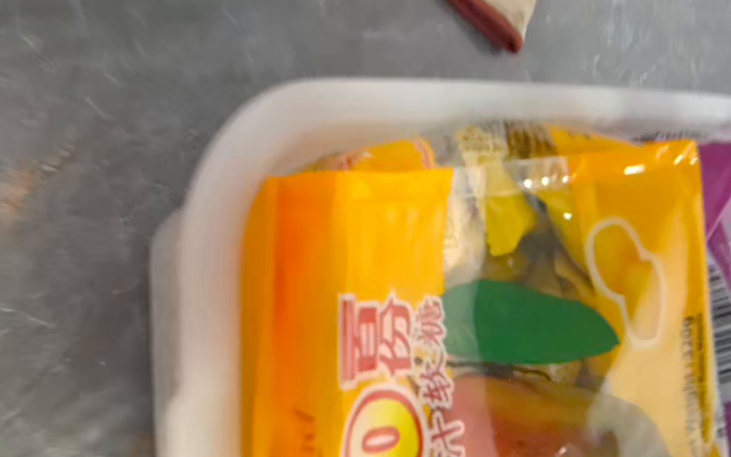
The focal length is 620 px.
- hey which is further back, the spot at pixel (309, 104) or the spot at pixel (79, 206)
- I think the spot at pixel (79, 206).
- camera to the spot at pixel (313, 431) distance pls
- Close to 13.0 centimetres.
- Looking at this photo, what's the depth of the spot at pixel (179, 341)?
- Looks like 12.6 centimetres.
- the spot at pixel (205, 100) or the spot at pixel (106, 5) nearer to camera
- That's the spot at pixel (106, 5).
- If I'm looking through this camera, how far away is the spot at pixel (718, 338)?
- Maybe 23.9 centimetres.
- How far does the spot at pixel (205, 100) sit from the spot at pixel (718, 338)?
- Around 19.7 centimetres, point to point.
